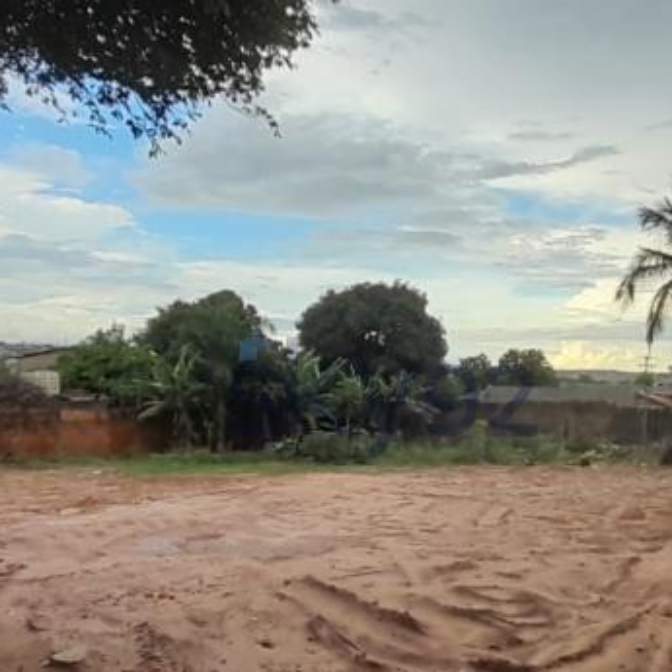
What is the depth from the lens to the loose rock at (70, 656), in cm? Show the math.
Edge pixels: (49, 662), (87, 653)
Actual size across the view ≈ 19.7 cm
Size in the image = √((87 − 49)² + (662 − 653)²) = 39 px
Focal length ≈ 880 px
Depth = focal length × actual size ÷ size in the image = 880 × 19.7 ÷ 39 = 444.5 cm
